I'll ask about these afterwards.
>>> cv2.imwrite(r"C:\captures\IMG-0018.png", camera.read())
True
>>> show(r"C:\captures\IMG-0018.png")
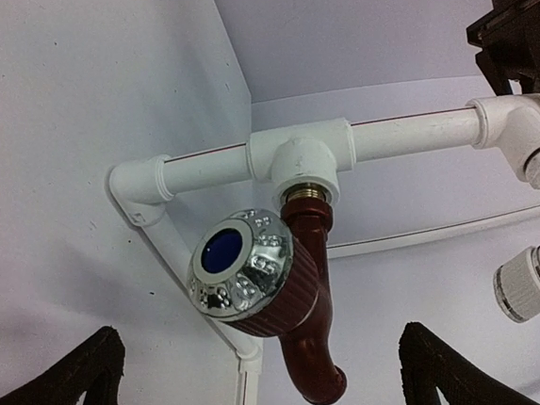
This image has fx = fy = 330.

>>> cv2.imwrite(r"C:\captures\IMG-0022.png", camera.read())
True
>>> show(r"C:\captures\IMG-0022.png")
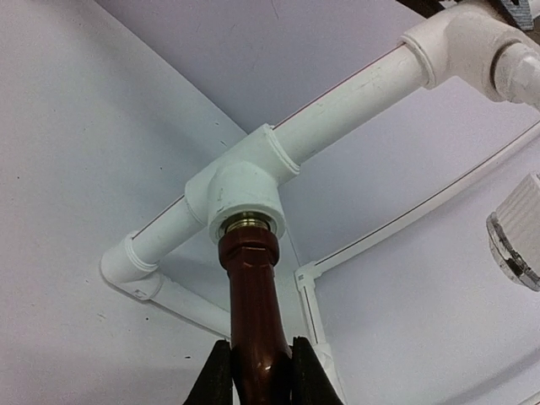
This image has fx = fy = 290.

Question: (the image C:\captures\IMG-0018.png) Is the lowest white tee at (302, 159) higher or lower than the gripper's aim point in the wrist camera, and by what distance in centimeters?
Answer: up 2.1

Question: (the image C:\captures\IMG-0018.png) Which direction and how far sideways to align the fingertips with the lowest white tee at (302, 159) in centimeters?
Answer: right 2.0

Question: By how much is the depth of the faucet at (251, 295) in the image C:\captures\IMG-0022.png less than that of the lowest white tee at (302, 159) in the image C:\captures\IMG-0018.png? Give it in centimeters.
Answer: 7.3

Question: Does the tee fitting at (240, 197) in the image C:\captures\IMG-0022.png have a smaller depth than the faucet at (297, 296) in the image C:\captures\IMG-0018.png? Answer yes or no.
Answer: no

